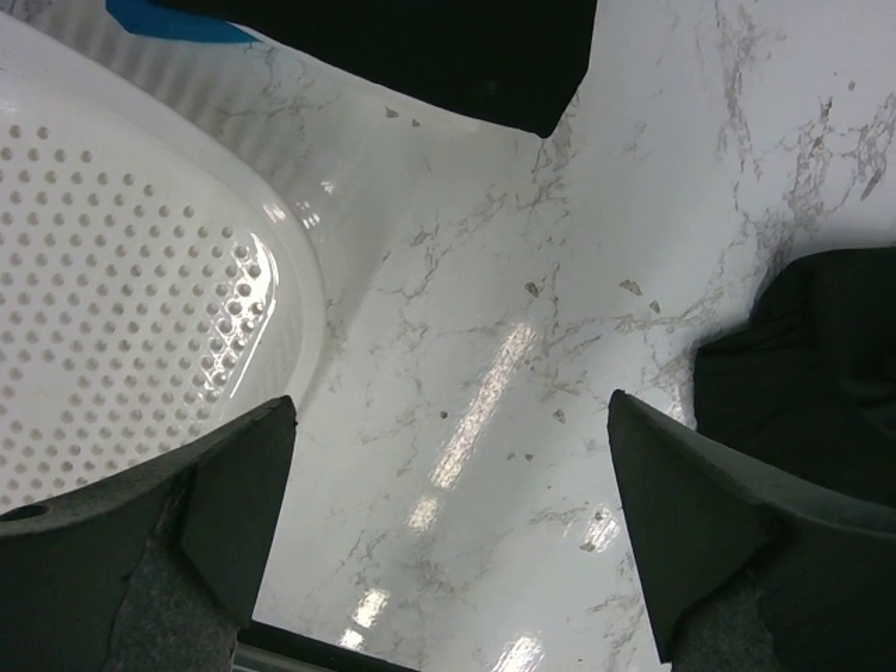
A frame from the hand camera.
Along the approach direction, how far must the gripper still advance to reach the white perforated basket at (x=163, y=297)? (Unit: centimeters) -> 12.5 centimeters more.
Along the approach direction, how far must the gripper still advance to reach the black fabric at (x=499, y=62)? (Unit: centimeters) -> 15.4 centimeters more.
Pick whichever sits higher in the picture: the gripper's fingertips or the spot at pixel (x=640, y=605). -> The gripper's fingertips are higher in the picture.
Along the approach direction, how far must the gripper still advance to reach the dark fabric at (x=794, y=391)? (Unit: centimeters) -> 10.4 centimeters more.
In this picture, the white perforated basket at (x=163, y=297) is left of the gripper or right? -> Going by the photo, left.
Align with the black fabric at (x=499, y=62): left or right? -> My answer: right.
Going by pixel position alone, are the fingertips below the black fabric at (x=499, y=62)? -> Yes.
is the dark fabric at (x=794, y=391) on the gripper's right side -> yes
